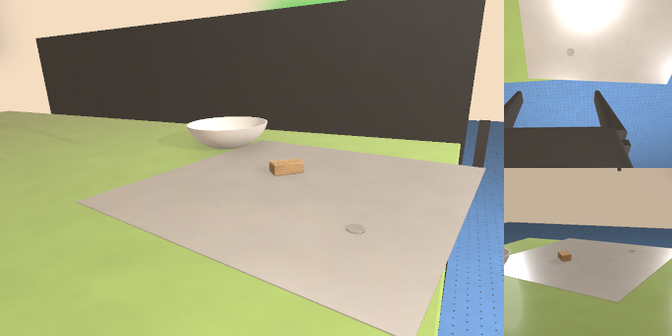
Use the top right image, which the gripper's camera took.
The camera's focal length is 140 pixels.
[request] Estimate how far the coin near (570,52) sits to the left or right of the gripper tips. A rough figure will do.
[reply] About 2 cm to the right.
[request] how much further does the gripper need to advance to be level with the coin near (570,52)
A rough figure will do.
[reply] Roughly 23 cm ahead of the tips.
